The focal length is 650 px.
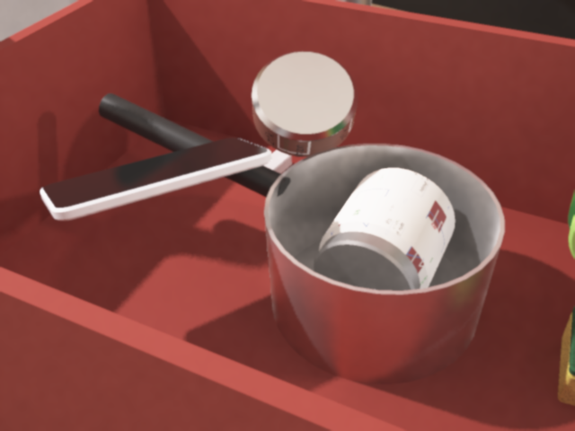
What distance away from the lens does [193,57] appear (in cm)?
68.0

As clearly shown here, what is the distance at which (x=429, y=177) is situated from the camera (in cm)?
53.2

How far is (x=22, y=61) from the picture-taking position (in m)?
0.540

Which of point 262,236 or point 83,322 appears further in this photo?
point 262,236

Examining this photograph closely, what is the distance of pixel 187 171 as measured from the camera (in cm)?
43.8

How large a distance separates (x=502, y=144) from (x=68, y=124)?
1.305ft

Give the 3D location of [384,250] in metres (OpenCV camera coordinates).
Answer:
(0.066, 0.024, 0.448)

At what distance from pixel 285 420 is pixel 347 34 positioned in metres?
0.410

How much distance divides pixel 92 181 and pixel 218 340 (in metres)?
0.153

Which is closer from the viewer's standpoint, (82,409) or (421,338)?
(82,409)

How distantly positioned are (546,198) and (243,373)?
416 millimetres

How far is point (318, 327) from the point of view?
447mm

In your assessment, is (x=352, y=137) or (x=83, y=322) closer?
(x=83, y=322)

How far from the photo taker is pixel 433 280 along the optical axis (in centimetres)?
53.8

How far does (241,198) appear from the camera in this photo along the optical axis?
2.081ft

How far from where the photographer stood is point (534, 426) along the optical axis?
43.6 cm

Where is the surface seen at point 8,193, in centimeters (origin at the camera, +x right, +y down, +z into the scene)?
(-24.2, -1.9, 56.5)
